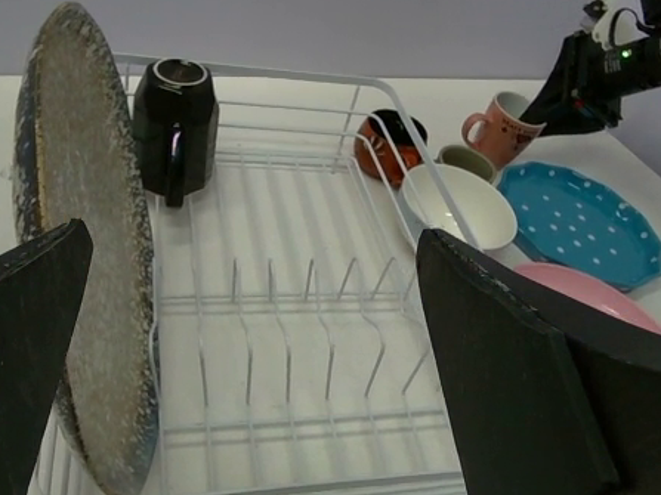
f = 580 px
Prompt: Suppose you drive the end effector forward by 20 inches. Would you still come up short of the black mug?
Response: no

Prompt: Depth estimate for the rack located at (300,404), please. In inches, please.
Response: 17.4 inches

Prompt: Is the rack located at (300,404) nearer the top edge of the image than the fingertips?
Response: no

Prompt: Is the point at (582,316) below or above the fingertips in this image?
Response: below

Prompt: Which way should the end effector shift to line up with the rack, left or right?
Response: right

